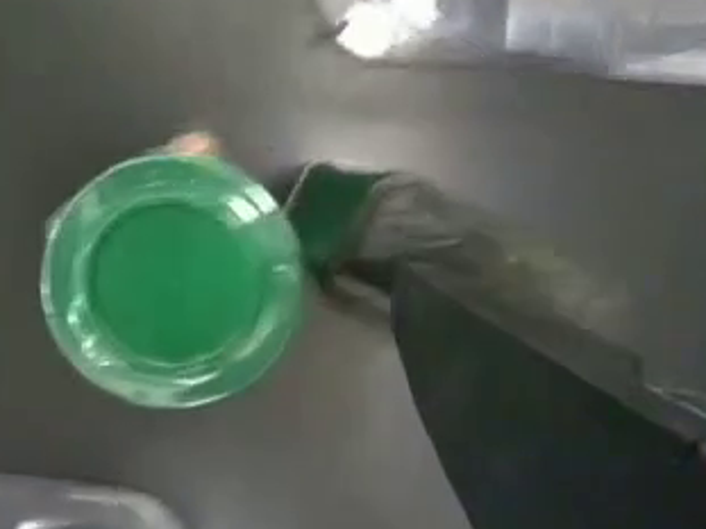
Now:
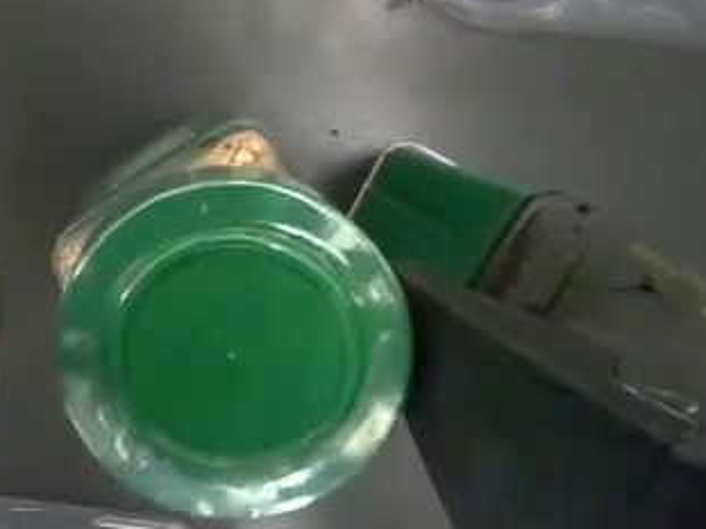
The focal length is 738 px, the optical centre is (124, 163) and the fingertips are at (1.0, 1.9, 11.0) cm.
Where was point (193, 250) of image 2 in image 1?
[140, 205]
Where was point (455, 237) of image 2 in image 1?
[343, 218]
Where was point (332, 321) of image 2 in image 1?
[238, 256]
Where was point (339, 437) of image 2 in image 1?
[242, 344]
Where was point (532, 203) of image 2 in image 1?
[379, 181]
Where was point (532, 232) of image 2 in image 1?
[377, 204]
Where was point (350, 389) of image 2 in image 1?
[253, 307]
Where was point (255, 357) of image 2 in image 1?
[185, 284]
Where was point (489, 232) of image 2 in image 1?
[353, 207]
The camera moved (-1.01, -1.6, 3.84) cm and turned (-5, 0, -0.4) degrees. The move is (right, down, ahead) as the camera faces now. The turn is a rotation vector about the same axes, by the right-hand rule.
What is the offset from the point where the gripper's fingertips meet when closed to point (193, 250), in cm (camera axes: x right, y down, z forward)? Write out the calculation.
Same point in image 1: (140, 205)
Lens distortion: small
Without the rotation = (140, 205) rotated by (5, 0, 0.4) degrees = (140, 141)
Shift in y = 141 - 250 = -109 px
Pixels from centre = 141 - 163 = -22 px
Depth = (focal length × move down - pixels from centre × move ahead) / shift = (738 × (-1.6) - (-22) × 3.84) / (-109) = (-1180.8 - (-84.48)) / (-109) = -1096.32 / (-109) = 10.1 cm
Right of the camera = (x - centre x) × depth / focal length = (193 - 124) × 10.1 / 738 = 0.9 cm
Down from the camera = (y - centre y) × depth / focal length = (250 - 163) × 10.1 / 738 = 1.2 cm
From the fingertips = (right, down, depth) - fingertips = (0.9, 1.2, 10.1) - (1.0, 1.9, 11.0) = (-0.1, -0.7, -0.9) cm
Would closing now pinch that exact spot? yes
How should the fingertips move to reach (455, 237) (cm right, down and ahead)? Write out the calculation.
Same point in image 1: (343, 218)
Lens distortion: small
Without the rotation = (343, 218) rotated by (5, 0, 0.4) degrees = (342, 155)
Shift in x = 342 - 455 = -113 px
Pixels from centre = 342 - 124 = 218 px
Depth = (focal length × move right - pixels from centre × move ahead) / shift = (738 × (-1.01) - 218 × 3.84) / (-113) = (-745.38 - 837.12) / (-113) = -1582.5 / (-113) = 14.0 cm
Right of the camera = (x - centre x) × depth / focal length = (455 - 124) × 14.0 / 738 = 6.3 cm
Down from the camera = (y - centre y) × depth / focal length = (237 - 163) × 14.0 / 738 = 1.4 cm
From the fingertips = (right, down, depth) - fingertips = (6.3, 1.4, 14.0) - (1.0, 1.9, 11.0) = (5.3, -0.5, 3.0) cm
Would closing now pinch that exact spot? no
